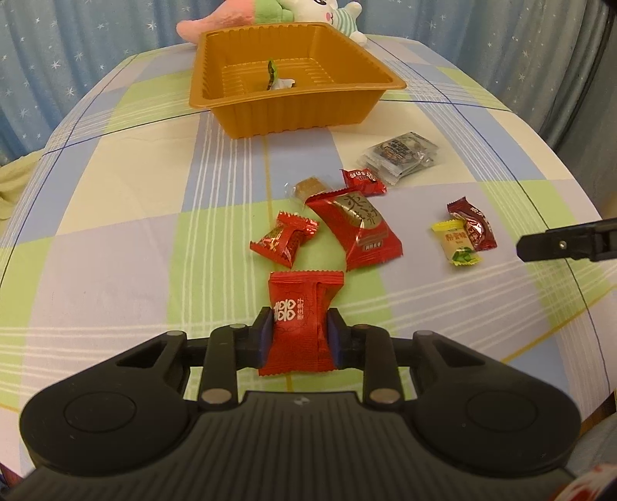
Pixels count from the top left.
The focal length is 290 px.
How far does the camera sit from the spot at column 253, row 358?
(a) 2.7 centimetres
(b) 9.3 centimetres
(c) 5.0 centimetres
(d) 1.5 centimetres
b
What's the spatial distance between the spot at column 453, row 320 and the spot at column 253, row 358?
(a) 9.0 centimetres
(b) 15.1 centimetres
b
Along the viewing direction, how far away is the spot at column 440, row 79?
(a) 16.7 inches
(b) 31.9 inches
a
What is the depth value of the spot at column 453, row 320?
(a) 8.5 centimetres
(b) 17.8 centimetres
b
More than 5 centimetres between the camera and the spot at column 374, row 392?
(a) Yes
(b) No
a
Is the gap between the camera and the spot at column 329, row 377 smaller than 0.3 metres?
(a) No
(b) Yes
b
